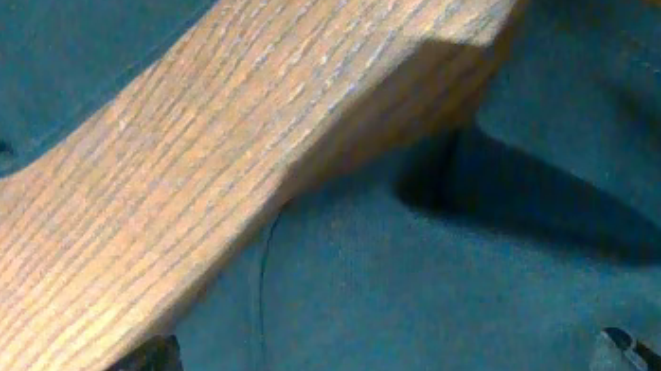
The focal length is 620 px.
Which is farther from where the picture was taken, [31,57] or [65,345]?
[65,345]

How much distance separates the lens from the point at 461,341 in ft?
0.490

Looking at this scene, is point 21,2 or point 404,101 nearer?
point 404,101

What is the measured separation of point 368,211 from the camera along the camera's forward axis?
0.138 m

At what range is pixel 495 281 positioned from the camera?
134 mm

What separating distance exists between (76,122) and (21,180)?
3.8 centimetres

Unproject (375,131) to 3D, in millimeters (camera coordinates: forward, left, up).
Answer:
(156, -12, 14)

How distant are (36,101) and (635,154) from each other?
16.5 centimetres

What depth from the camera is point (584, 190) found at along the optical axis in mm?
118

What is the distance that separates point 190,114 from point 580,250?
0.357ft

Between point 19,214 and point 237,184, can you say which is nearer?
point 237,184

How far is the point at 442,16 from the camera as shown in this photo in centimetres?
13.7

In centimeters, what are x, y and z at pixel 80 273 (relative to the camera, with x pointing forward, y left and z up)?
(21.9, 8.5, -3.0)

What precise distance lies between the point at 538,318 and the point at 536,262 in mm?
18

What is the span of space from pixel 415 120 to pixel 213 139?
2.32 inches

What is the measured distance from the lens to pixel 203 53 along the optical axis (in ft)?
0.539

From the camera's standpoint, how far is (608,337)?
0.287ft

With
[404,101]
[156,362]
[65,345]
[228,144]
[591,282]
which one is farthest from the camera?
[65,345]

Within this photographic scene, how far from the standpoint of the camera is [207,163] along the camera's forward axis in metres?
0.179

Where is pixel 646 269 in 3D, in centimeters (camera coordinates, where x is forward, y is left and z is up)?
(11.6, -6.2, -1.7)

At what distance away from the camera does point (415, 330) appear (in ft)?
0.499

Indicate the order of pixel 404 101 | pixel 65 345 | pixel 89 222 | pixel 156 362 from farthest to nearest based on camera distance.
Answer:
1. pixel 65 345
2. pixel 89 222
3. pixel 404 101
4. pixel 156 362

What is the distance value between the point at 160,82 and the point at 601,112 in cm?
11.6
